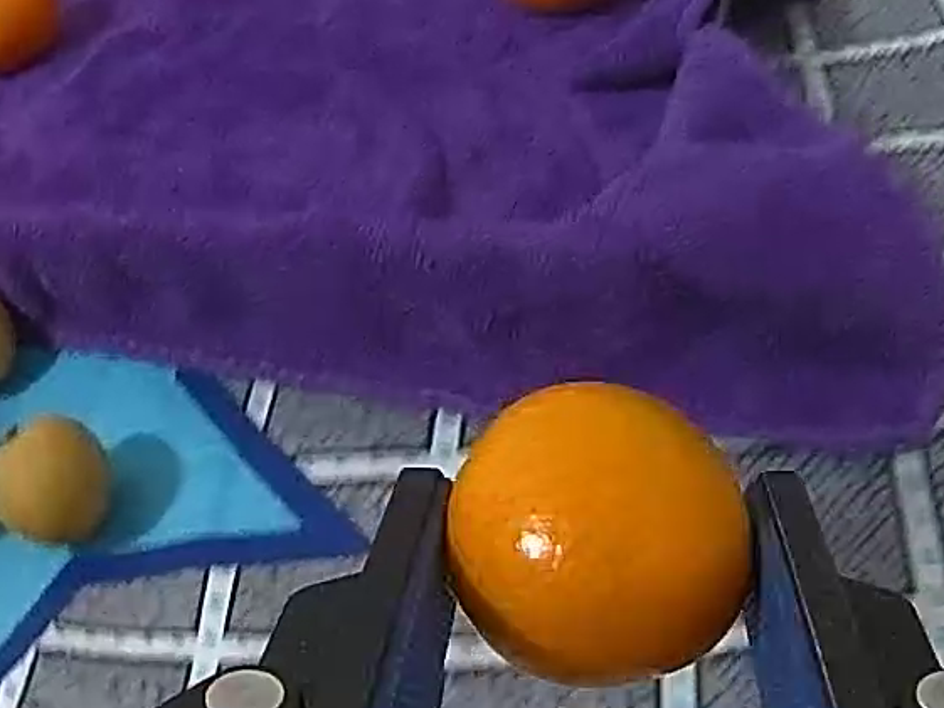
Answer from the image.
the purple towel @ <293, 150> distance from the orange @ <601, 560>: 0.19m
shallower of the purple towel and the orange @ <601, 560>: the orange
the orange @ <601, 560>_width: 0.03m
